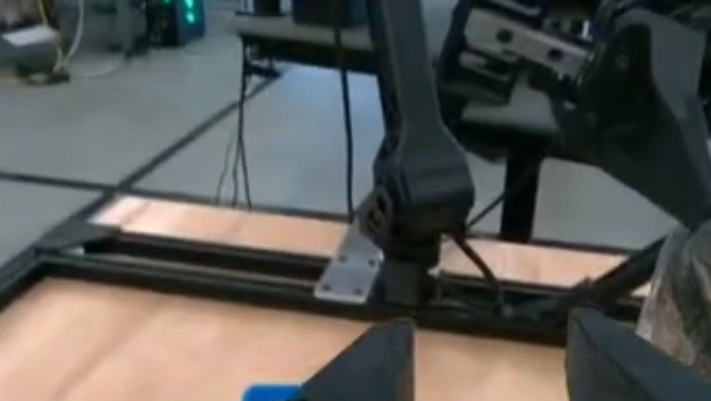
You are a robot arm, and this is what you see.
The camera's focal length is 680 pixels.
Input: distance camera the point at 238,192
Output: I'd say 2.79 m.
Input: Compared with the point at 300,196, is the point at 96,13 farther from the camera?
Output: yes
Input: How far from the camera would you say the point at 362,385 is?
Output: The camera is 0.08 m from the point at 362,385.
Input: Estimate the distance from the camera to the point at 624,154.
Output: Depth: 0.23 m.
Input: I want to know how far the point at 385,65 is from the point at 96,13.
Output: I get 4.67 m.
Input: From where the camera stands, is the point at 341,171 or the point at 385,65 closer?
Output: That would be the point at 385,65.
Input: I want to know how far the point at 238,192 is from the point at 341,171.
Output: ~0.45 m
